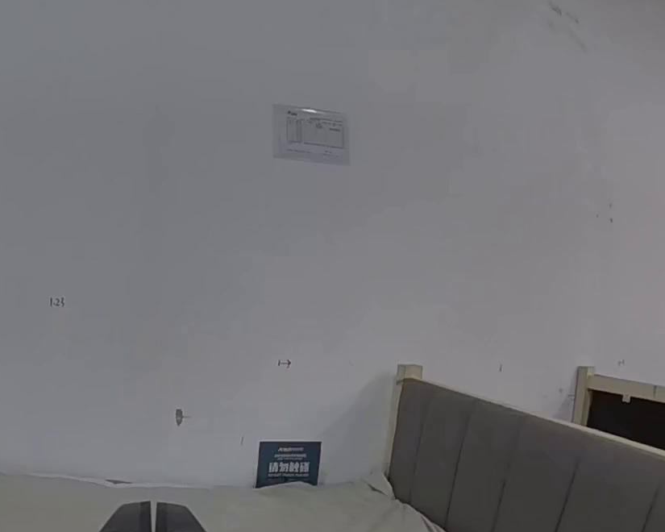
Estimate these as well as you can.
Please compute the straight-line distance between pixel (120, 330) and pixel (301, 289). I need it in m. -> Approximately 0.49 metres
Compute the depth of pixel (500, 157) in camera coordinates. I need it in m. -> Approximately 1.51 metres
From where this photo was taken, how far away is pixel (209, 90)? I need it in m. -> Approximately 1.19 metres
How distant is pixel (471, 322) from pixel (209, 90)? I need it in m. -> Approximately 1.02 metres
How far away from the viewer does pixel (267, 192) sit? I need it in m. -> Approximately 1.22 metres
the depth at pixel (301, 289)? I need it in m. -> Approximately 1.23 metres
